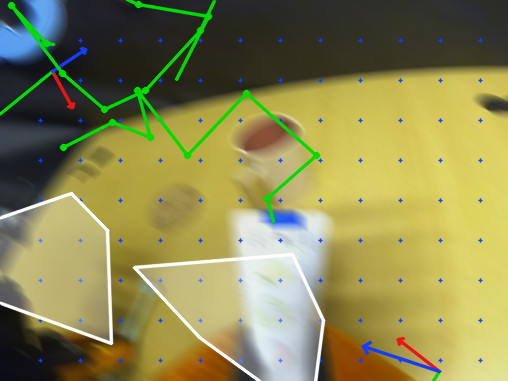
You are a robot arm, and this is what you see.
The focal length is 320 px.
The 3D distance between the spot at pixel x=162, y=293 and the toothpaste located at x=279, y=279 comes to twenty-nine centimetres.
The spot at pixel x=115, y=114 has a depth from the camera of seventy-four centimetres.
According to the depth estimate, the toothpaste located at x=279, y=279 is twelve centimetres from the camera.
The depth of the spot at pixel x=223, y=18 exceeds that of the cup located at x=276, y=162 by eleven centimetres.
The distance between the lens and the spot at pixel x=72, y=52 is fifty-two centimetres.
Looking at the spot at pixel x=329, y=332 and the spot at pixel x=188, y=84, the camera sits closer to the spot at pixel x=329, y=332.
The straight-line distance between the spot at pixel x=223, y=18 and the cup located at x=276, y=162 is thirty-three centimetres.
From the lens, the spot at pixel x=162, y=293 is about thirty-seven centimetres away.
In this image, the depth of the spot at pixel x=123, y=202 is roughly fifty-four centimetres.
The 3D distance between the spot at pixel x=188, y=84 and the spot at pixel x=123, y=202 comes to thirty-one centimetres.
